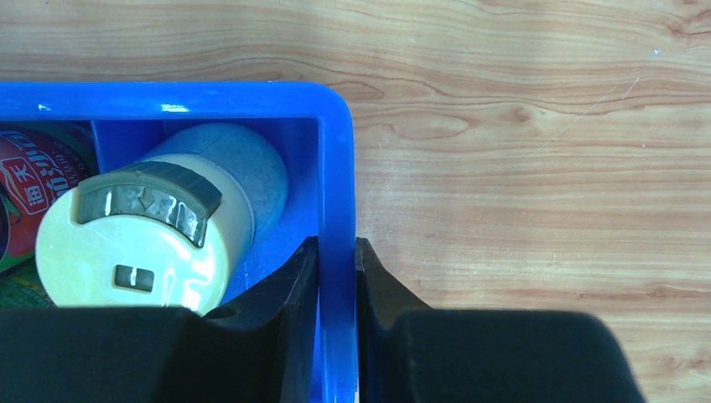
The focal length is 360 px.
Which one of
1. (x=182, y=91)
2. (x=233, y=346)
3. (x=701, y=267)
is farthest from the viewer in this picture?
(x=701, y=267)

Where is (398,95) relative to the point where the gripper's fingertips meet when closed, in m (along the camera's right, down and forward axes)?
(0.031, -0.076, 0.047)

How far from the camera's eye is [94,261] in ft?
0.293

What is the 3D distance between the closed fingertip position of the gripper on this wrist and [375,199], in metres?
0.066

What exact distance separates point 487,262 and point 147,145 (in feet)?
0.648

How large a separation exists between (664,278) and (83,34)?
0.372 m

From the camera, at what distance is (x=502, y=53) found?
195 mm

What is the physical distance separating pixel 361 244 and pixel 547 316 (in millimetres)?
103

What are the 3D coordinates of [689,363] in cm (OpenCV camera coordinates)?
(24.2, 11.7, 25.7)

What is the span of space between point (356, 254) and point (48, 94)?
0.106 m

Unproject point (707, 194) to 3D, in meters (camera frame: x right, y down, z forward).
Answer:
(0.224, -0.003, 0.226)

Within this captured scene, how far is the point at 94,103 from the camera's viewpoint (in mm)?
107

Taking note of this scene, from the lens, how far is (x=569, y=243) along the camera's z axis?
0.741 feet

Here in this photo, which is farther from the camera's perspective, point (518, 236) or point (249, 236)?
point (518, 236)

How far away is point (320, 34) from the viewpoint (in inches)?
7.31

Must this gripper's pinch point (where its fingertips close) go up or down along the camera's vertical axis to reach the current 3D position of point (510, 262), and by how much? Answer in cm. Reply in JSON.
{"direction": "down", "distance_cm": 2.0}

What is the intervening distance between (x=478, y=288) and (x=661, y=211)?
4.96 inches

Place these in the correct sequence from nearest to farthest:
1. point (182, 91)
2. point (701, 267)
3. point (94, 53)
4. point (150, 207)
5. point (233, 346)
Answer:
point (233, 346) < point (150, 207) < point (182, 91) < point (94, 53) < point (701, 267)

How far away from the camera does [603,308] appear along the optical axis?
0.788 ft

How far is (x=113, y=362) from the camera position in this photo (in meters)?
0.031

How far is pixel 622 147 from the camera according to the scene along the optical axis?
8.41 inches

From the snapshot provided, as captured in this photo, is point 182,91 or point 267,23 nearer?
point 182,91

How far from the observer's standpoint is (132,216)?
0.088 m

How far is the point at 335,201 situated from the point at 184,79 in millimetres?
123

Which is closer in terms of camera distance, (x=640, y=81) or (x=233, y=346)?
(x=233, y=346)

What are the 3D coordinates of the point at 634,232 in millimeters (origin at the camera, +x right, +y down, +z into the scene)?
(181, 21, 228)

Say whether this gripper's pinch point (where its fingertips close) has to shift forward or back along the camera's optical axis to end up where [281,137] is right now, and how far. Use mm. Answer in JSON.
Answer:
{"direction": "forward", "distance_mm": 29}
